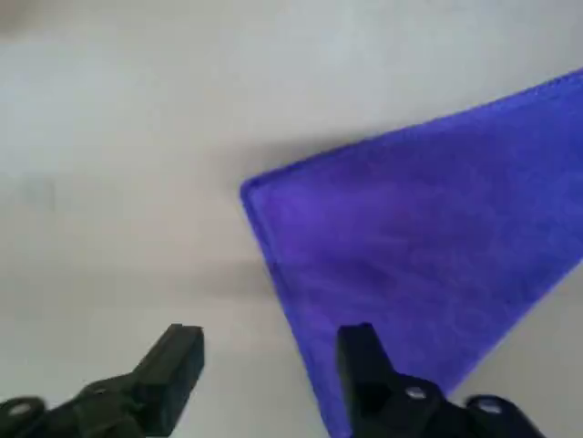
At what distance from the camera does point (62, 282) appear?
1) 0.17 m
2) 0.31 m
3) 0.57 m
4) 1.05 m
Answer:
2)
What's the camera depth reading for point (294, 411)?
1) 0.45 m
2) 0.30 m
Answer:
2)
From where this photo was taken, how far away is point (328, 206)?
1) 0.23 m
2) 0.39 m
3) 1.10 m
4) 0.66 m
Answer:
1)
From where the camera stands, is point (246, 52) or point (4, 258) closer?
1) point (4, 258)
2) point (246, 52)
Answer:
2)
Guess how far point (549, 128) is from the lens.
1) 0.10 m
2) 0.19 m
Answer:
2)
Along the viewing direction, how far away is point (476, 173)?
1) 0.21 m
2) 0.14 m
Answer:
1)
